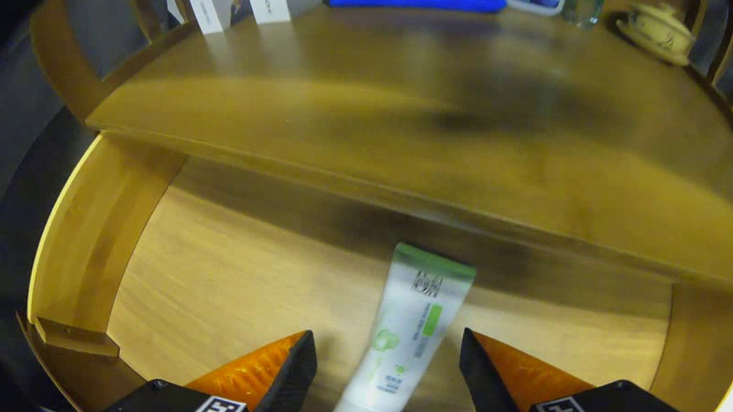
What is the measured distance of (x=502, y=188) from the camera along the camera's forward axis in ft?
0.293

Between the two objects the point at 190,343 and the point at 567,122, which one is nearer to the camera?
the point at 567,122

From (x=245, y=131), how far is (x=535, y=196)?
0.115m

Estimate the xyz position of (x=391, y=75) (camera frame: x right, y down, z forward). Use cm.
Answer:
(1.0, -7.0, 12.7)

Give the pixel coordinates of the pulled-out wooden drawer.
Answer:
(77, 244)

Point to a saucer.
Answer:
[672,57]

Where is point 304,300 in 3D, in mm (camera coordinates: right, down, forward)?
(-43, 73, 191)

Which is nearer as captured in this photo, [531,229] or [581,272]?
[531,229]

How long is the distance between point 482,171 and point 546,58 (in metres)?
0.119

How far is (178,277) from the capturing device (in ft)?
0.682

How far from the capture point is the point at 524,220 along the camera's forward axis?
84 mm

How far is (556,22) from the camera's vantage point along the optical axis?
0.173 meters

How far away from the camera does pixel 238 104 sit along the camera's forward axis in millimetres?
128

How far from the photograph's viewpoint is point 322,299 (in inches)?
7.49

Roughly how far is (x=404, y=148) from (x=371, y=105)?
0.030 metres

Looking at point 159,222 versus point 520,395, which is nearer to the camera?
point 520,395

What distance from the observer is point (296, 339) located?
129mm

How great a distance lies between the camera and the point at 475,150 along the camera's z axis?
99mm

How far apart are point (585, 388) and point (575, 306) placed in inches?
5.00
